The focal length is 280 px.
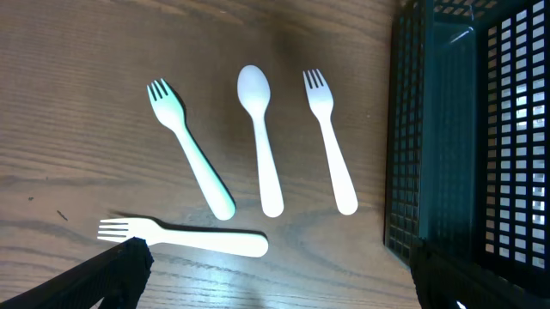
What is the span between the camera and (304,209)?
0.29m

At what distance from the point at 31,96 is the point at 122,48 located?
0.10 metres

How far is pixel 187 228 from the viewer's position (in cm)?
28.0

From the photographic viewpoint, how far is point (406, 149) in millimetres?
265

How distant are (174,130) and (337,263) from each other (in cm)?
21.7

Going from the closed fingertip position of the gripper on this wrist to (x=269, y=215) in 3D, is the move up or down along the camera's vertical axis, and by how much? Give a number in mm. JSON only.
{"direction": "down", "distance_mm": 29}

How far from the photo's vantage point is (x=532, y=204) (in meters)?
0.25

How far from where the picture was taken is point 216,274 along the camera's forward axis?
28.0cm

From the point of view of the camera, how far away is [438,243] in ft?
0.99

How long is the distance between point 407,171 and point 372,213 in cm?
6.4

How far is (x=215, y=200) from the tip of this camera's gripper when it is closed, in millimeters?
197

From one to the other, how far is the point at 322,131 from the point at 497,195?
190mm

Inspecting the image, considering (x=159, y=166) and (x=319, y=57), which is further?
(x=319, y=57)

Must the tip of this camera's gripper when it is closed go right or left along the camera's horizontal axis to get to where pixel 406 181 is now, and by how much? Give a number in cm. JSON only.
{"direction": "right", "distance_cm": 12.3}

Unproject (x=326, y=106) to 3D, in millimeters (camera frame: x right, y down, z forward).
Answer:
(52, -52, 296)

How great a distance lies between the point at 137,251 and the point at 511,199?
0.33 metres

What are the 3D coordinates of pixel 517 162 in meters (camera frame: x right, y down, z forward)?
(0.232, 0.007, 0.267)

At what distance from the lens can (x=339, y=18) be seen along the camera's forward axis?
12.21 inches

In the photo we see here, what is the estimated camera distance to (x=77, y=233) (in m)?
0.27

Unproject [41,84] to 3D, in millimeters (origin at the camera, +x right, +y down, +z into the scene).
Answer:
(-235, -71, 275)

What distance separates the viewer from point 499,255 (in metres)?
0.28

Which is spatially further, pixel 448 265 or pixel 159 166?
pixel 159 166

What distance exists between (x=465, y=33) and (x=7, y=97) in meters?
0.49

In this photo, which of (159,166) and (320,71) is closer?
(159,166)

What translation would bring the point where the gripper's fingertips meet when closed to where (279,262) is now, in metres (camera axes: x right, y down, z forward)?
(0.004, 0.076, 0.191)
